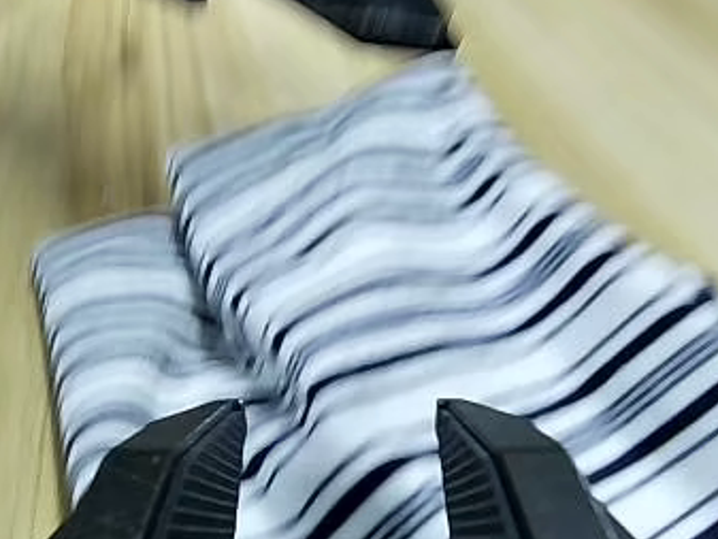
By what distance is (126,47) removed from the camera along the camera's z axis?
13.55 inches

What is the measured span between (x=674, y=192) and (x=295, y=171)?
0.143 m

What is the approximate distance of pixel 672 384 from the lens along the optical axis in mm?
155

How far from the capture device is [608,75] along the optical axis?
1.125 ft

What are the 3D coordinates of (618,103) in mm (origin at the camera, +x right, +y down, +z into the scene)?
(120, -75, 318)

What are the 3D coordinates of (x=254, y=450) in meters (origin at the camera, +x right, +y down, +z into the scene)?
(-0.024, 0.042, 0.146)

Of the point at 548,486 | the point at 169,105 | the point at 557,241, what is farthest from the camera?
the point at 169,105

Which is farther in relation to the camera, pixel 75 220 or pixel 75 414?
pixel 75 220

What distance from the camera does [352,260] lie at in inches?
7.37

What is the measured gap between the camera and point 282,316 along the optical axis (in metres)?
0.172

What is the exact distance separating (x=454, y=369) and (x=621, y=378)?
0.135ft

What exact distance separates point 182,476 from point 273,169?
163mm

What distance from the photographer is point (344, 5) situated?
187 mm

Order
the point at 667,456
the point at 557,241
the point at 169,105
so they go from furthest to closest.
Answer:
1. the point at 169,105
2. the point at 557,241
3. the point at 667,456

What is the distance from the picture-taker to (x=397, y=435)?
14.1cm

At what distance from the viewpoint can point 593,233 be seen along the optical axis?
8.00 inches

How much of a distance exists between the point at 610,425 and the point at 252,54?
26.7 cm

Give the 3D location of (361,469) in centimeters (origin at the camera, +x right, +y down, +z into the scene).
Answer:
(0.0, 4.2, 13.3)

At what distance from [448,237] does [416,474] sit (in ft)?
0.291

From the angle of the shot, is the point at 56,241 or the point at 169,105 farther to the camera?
the point at 169,105

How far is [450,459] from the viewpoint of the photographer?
0.088 m

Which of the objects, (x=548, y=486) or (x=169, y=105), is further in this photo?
(x=169, y=105)

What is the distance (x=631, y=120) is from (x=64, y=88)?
254 millimetres
